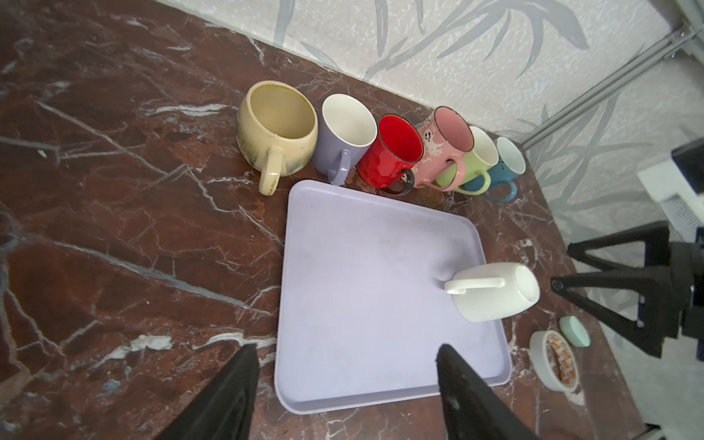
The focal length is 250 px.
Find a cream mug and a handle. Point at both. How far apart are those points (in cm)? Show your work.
Cream mug: at (277, 120), depth: about 35.2 cm
Handle: at (275, 161), depth: about 28.3 cm
Difference in the image plane: about 7.2 cm
Depth difference = 35.2 - 28.3 = 6.9 cm
Total distance = sqrt(difference in the image plane^2 + depth difference^2) = sqrt(7.2^2 + 6.9^2) = 10.0 cm
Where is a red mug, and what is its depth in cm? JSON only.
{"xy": [394, 139], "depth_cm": 42.6}
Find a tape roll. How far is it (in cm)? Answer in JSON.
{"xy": [548, 340], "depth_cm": 46.7}
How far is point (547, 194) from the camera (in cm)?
77.6
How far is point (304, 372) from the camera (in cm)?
27.8
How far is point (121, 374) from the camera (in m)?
0.22
